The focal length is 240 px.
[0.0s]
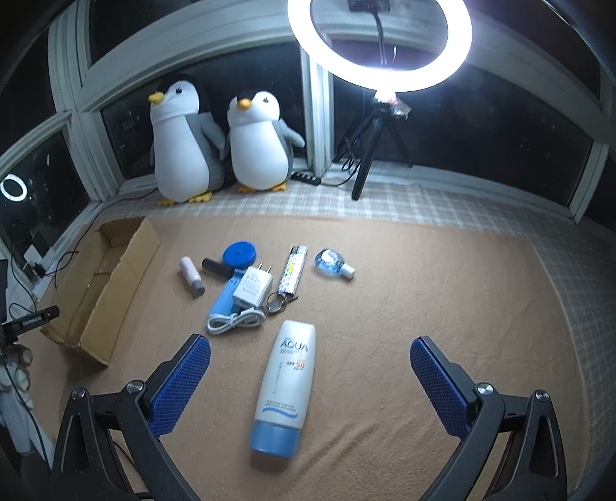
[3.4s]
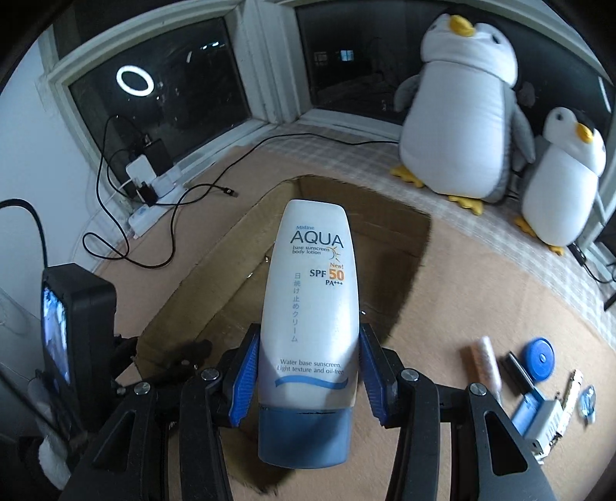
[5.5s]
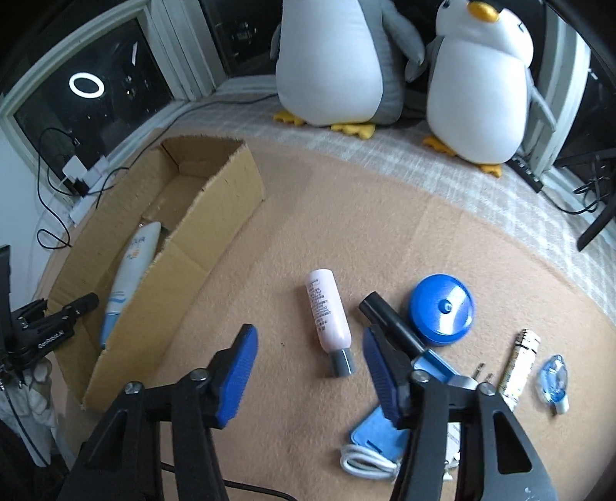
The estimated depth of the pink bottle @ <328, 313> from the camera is 15 centimetres.
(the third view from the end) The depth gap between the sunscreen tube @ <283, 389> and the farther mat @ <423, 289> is 10 centimetres.
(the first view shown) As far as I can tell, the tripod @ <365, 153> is 39 centimetres from the camera.
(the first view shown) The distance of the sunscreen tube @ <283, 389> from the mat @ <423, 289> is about 22 centimetres.
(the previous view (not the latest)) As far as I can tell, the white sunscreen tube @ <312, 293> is 10 centimetres from the camera.
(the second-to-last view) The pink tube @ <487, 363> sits 15 centimetres from the camera.
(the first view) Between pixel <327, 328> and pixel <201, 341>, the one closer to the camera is pixel <201, 341>.
